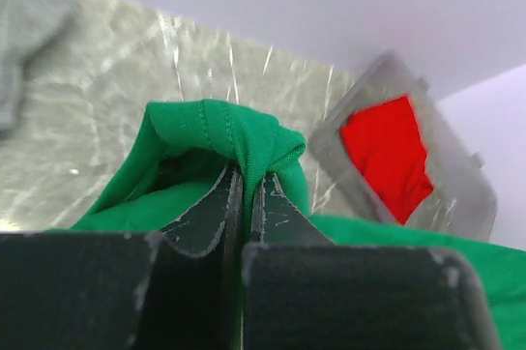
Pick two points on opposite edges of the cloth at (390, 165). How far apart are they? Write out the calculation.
True size ≈ 23.5 cm
Edges: (371, 106), (408, 218)
Size in the image = √((408 - 371)² + (218 - 106)²) = 118 px
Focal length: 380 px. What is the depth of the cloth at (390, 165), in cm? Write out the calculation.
Distance = focal length · true size / size in the image = 380 · 23.5 / 118 = 75.7 cm
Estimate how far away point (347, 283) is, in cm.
3.1
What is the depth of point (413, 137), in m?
0.80
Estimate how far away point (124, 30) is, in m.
0.56
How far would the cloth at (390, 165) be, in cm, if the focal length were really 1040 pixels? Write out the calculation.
Distance = focal length · true size / size in the image = 1040 · 23.5 / 118 = 207.1 cm
